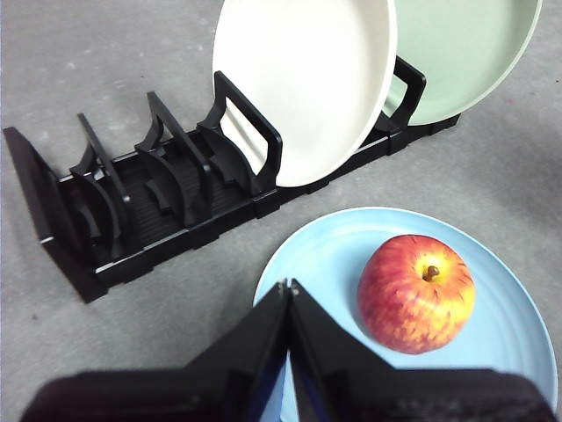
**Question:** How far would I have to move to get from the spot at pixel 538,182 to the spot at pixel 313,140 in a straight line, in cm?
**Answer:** 24.5 cm

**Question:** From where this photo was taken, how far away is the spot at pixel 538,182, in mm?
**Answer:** 404 mm

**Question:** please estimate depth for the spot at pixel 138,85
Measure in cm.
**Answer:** 46.8 cm

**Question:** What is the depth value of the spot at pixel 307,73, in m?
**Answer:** 0.332 m

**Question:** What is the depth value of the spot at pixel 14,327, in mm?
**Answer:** 285 mm

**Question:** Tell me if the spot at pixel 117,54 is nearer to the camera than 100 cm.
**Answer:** yes

